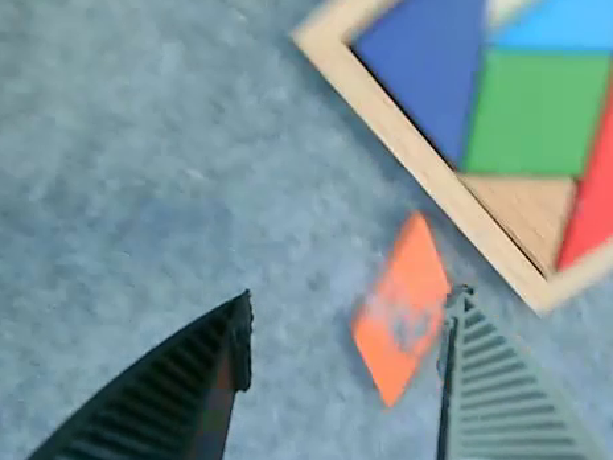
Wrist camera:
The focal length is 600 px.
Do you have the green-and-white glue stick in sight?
no

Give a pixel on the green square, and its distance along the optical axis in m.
(539, 113), 0.165 m

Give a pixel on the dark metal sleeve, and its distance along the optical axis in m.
No dark metal sleeve in view, so I can't say.

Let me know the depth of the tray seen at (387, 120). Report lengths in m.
Estimated at 0.167 m.

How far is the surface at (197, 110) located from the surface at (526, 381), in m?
Roughly 0.117 m.

